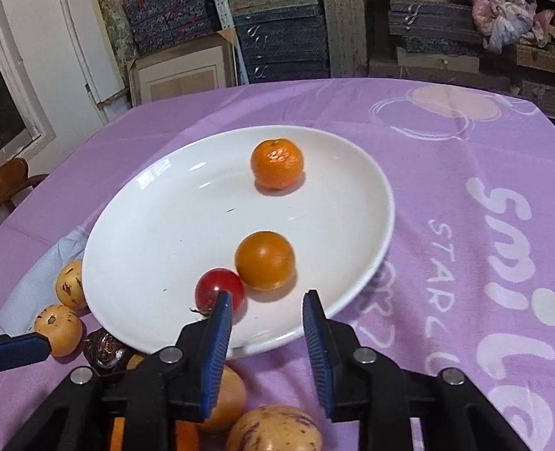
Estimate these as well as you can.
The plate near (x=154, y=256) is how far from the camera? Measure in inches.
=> That's 9.4 in.
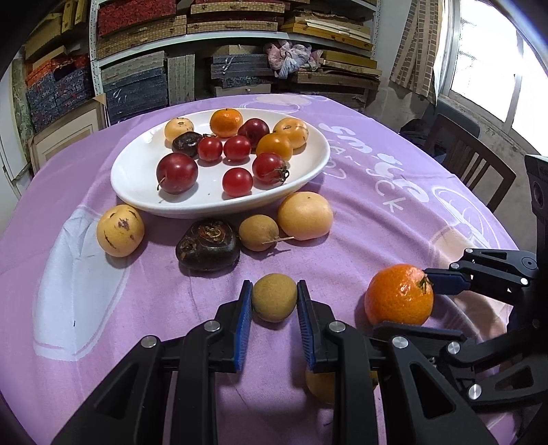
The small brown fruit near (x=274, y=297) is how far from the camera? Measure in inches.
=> That's 4.2 in.
